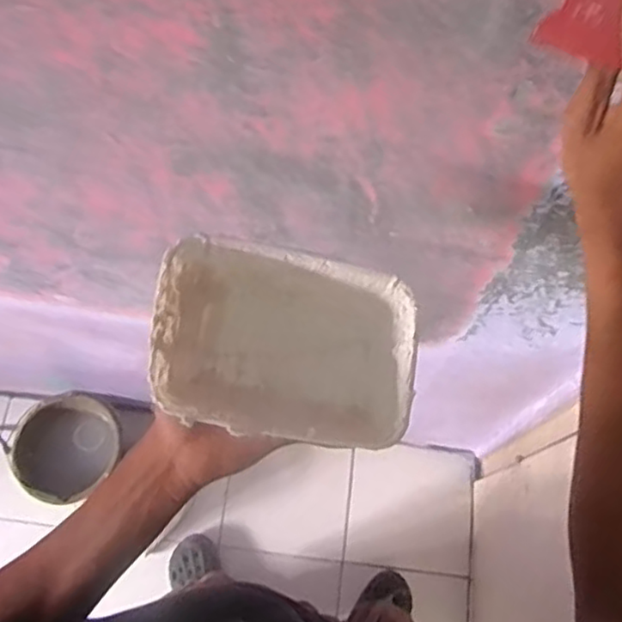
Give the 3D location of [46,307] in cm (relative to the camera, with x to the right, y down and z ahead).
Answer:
(-39.8, -0.5, 100.5)

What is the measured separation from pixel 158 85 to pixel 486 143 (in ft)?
0.78

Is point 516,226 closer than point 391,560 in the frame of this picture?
Yes

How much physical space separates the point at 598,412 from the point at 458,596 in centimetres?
134.1

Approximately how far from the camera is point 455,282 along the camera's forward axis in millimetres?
709

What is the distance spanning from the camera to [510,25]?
1.252 ft

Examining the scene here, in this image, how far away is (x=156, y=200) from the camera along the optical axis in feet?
2.07

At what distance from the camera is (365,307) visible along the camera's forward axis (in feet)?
1.61

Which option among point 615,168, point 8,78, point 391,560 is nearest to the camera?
point 615,168

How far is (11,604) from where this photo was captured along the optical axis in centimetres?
46.2

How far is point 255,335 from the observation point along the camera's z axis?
0.49m

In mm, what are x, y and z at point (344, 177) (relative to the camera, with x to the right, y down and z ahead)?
(28, -112, 557)

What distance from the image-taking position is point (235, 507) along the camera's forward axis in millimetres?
1675

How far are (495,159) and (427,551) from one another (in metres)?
1.36

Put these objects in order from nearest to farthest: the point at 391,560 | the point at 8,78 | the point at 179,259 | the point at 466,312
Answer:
the point at 179,259, the point at 8,78, the point at 466,312, the point at 391,560

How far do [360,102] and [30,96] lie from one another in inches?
10.17

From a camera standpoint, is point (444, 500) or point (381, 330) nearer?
point (381, 330)

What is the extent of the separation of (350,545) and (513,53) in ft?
4.73

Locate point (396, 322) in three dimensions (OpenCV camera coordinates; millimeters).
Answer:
(60, 8, 466)

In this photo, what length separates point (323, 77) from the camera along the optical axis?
44.3 centimetres

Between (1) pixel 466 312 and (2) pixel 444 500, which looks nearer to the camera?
(1) pixel 466 312

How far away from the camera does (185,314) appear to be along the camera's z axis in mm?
475

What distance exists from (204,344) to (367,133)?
19.7cm
